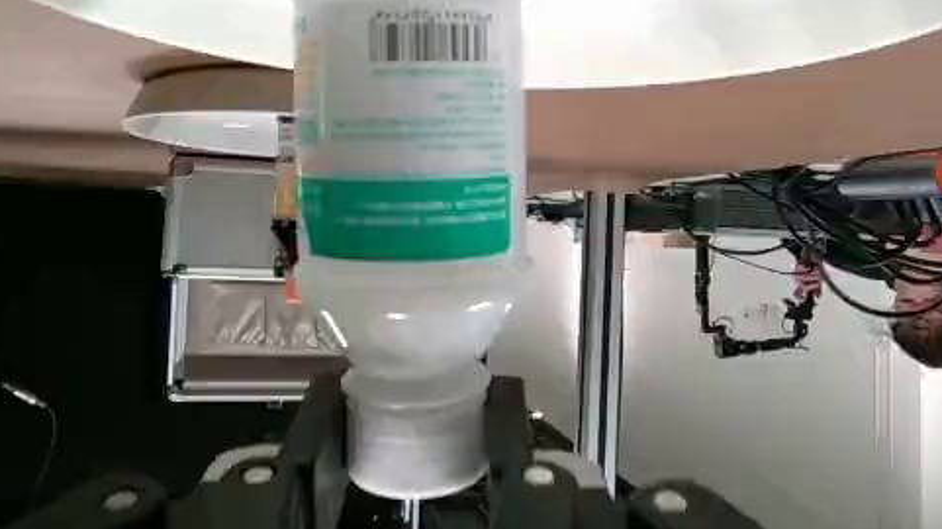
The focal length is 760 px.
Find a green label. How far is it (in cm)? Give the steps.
Pixel: (404, 218)
Edges: (305, 220), (510, 216)
Apparent span = √((510 − 305)² + (220 − 216)²) = 205 px
Real span ≈ 3.5 cm
Distance from the camera = focal length × real span ÷ apparent span = 760 × 3.5 ÷ 205 = 13.0 cm
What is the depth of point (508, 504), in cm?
10.1
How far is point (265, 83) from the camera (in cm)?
31.2
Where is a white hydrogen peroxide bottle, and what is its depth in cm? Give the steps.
Pixel: (408, 81)
Edges: (302, 221), (521, 221)
Apparent span = 521 − 302 = 219 px
Real span ≈ 3.8 cm
Distance from the camera = focal length × real span ÷ apparent span = 760 × 3.8 ÷ 219 = 13.2 cm
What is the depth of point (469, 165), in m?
0.127
